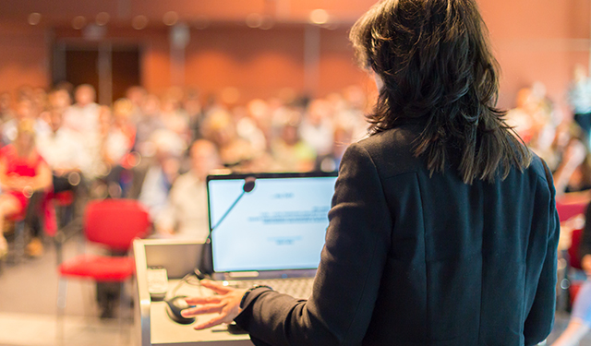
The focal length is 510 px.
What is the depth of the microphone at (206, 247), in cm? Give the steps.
Opposite edges: (247, 176), (198, 278)
True size across the line of sight ≈ 35.9 cm
Size in the image = √((247 − 198)² + (278 − 176)²) = 113 px
Depth = focal length × true size / size in the image = 510 × 35.9 / 113 = 162.0 cm
